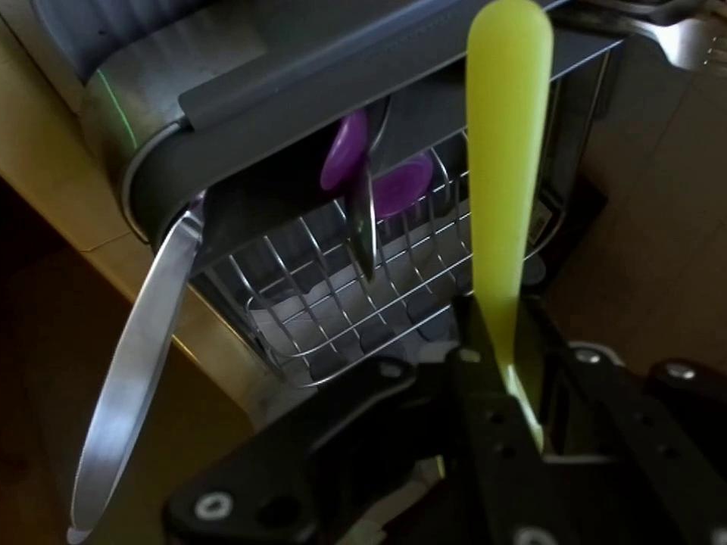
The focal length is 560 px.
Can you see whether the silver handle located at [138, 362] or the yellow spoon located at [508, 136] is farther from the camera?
the silver handle
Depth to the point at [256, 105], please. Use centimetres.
24.5 centimetres
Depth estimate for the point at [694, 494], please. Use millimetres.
74 millimetres
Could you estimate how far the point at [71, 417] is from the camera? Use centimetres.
128.3 centimetres
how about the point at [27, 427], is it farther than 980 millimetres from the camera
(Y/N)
Y
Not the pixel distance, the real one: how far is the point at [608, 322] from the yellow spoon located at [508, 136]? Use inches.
31.9 inches
